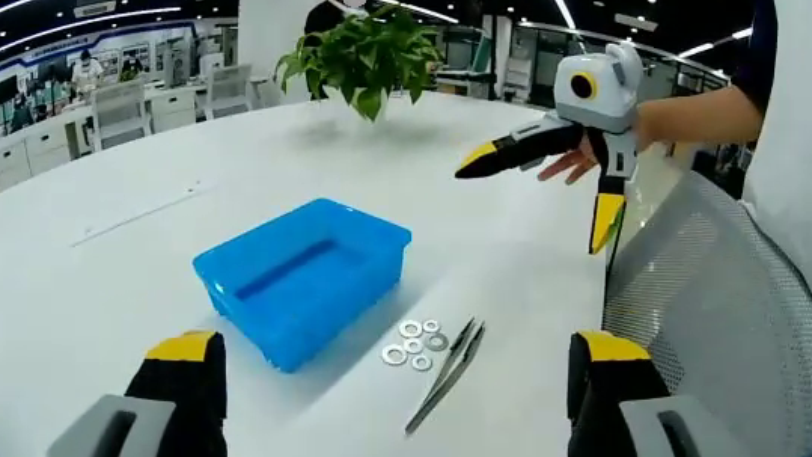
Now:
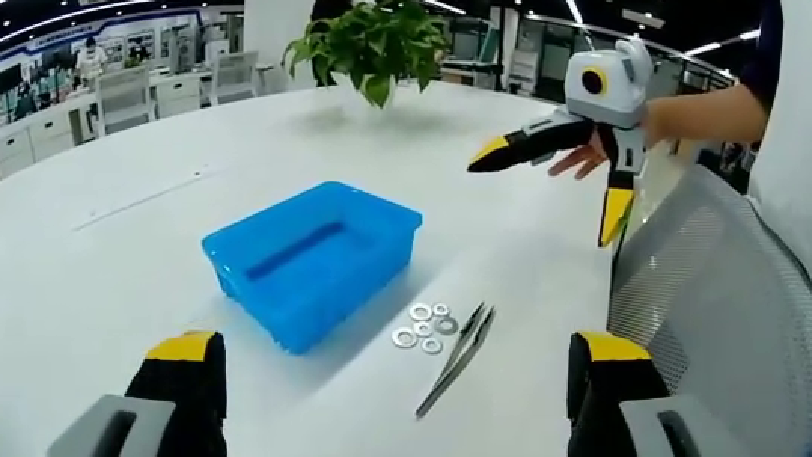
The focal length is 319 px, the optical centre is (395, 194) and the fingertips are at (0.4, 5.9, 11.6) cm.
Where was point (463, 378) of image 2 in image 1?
[454, 393]
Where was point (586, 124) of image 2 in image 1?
[576, 128]
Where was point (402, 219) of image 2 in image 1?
[392, 236]
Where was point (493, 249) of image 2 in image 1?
[484, 262]
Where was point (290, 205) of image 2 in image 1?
[280, 224]
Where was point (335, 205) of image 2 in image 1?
[324, 223]
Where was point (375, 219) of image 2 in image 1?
[365, 236]
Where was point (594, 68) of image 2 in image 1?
[583, 72]
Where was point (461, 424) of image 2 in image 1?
[452, 439]
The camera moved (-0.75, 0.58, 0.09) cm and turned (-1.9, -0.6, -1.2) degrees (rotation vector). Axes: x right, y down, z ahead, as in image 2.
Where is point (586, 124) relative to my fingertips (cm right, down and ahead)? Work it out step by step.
In image 1: (576, 128)
Lens distortion: too large to triangulate
Depth: about 26.3 cm
Right of the camera: about 18.5 cm
Down from the camera: about -6.8 cm
From the fingertips = (right, down, depth) - fingertips = (18.5, -6.8, 26.3) - (0.4, 5.9, 11.6) = (18.1, -12.7, 14.7) cm
Between the fingers? no
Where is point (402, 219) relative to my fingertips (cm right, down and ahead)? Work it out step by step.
In image 1: (392, 236)
Lens distortion: small
With the camera's turn undone = (392, 236) rotated by (1.9, 0.6, 1.2) degrees = (395, 225)
Parallax in x = 395 - 402 = -7 px, too small to triangulate
Depth: about 30.3 cm
Right of the camera = (x - centre x) * depth / focal length = (402 - 395) * 30.3 / 319 = 0.7 cm
Down from the camera = (y - centre y) * depth / focal length = (219 - 194) * 30.3 / 319 = 2.4 cm
From the fingertips = (right, down, depth) - fingertips = (0.7, 2.4, 30.3) - (0.4, 5.9, 11.6) = (0.3, -3.5, 18.7) cm
Between the fingers? no
